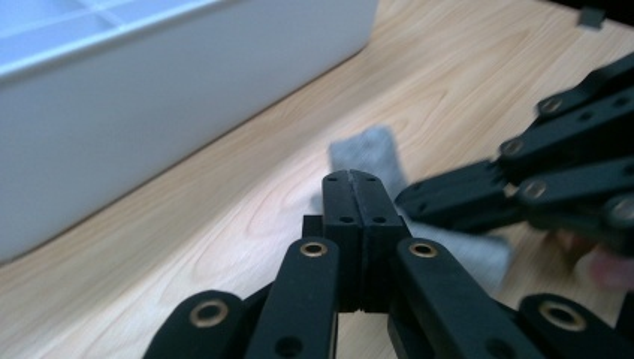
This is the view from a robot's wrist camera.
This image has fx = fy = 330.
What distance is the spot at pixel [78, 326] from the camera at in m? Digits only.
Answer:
0.124
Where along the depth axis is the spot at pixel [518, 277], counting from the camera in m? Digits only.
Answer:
0.146
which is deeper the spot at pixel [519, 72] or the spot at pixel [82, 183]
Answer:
spot at pixel [519, 72]
